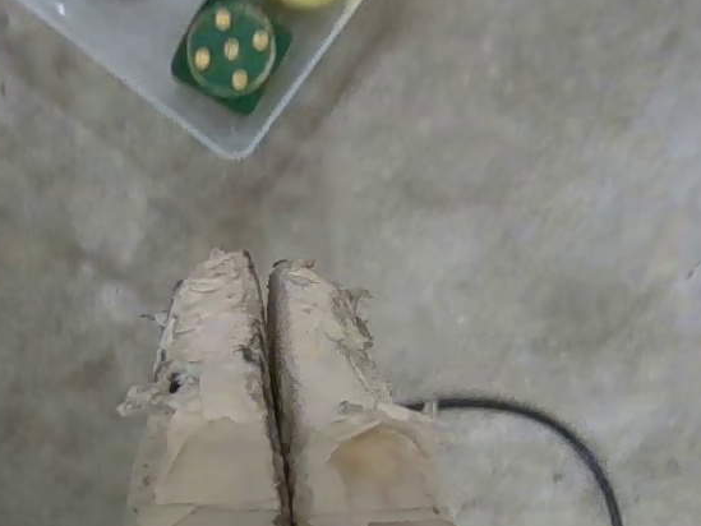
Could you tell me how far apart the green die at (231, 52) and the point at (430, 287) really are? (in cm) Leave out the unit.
18.2
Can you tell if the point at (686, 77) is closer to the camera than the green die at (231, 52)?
nope
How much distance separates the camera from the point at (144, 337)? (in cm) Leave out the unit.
48.7
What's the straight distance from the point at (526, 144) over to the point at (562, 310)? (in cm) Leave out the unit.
10.0
